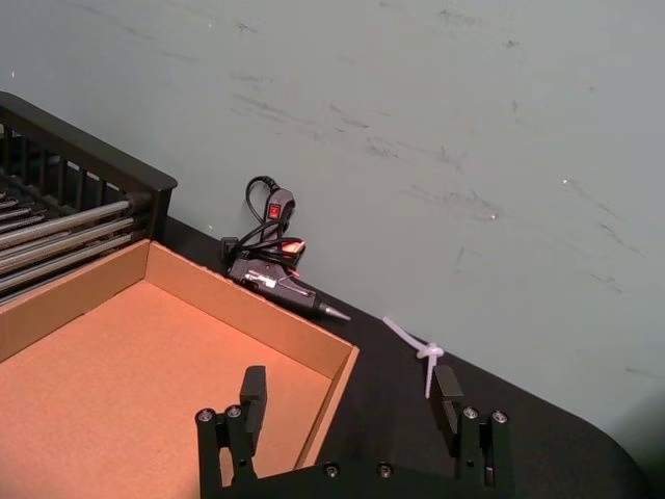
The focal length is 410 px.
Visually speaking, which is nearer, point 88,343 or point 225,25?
point 88,343

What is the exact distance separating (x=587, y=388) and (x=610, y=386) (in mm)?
19

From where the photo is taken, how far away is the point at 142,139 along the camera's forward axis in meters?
0.453

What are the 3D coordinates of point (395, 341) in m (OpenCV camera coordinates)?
(0.061, 0.087, 0.415)

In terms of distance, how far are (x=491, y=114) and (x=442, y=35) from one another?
76 mm

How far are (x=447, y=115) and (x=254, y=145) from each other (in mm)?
189

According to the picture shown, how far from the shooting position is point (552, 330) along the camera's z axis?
0.386m

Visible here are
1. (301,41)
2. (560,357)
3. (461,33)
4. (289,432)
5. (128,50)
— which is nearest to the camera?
(289,432)

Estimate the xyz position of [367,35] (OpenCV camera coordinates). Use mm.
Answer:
(27, -187, 346)

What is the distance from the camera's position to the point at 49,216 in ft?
1.212

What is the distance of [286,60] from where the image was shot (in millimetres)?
374

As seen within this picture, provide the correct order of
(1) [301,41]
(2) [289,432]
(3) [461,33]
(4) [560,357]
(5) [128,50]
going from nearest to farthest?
(2) [289,432], (3) [461,33], (1) [301,41], (4) [560,357], (5) [128,50]

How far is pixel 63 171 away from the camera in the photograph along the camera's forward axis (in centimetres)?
36.1

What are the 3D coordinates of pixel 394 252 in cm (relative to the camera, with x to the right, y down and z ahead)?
(5.8, -0.4, 40.6)

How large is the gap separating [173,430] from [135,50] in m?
0.377

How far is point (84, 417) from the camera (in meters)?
0.239

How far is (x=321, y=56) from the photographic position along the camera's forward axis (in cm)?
36.3

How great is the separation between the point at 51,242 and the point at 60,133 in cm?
14.4

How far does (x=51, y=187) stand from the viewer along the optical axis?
0.383 meters

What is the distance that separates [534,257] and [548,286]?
3.1cm

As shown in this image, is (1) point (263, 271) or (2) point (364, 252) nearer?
(1) point (263, 271)

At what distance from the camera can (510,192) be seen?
0.354 meters

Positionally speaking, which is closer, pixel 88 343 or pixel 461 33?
pixel 88 343
